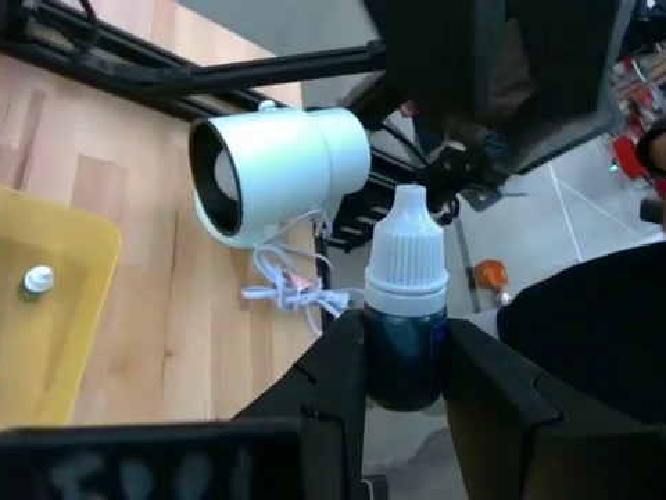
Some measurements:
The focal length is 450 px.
* **point (x=25, y=310) camera range:** 0.368 m
* **point (x=244, y=188) or point (x=212, y=363) nearer camera:** point (x=244, y=188)
* **estimated depth of point (x=253, y=359):** 0.475 m
* **camera-to-point (x=183, y=379) distance:** 0.423 m
* **distance from point (x=244, y=188) to point (x=212, y=363):** 0.180 m
* **depth reading for point (x=25, y=331):** 0.363 m
* **point (x=25, y=310)–point (x=25, y=331) distance:** 0.017 m
